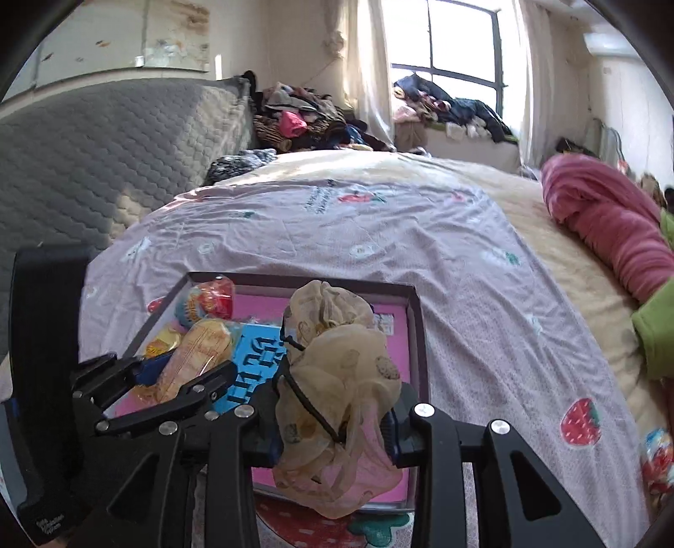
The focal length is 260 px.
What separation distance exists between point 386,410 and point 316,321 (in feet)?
0.200

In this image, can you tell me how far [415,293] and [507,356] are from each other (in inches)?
4.96

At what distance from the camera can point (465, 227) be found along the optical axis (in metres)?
0.436

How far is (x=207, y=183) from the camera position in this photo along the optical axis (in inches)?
38.51

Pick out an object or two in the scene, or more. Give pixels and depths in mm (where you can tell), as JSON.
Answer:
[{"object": "beige sheer drawstring pouch", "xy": [337, 379], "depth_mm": 92}, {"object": "snack wrapper", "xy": [657, 455]}]

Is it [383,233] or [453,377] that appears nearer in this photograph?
[453,377]

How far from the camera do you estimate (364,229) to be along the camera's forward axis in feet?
1.432

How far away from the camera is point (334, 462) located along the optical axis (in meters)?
0.087

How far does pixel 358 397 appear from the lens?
0.290 feet

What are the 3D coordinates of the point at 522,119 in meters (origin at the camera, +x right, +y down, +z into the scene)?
(1.865, -1.728, 1.589)

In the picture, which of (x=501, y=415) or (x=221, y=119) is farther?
(x=221, y=119)

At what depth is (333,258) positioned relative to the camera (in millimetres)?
372

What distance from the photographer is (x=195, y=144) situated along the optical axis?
870 millimetres

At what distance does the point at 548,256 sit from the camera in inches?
15.33

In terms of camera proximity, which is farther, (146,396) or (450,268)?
(450,268)

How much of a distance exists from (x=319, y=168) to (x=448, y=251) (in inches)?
29.22

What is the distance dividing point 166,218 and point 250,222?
0.964 feet

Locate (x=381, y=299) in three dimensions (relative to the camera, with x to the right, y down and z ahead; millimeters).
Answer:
(54, 5, 294)
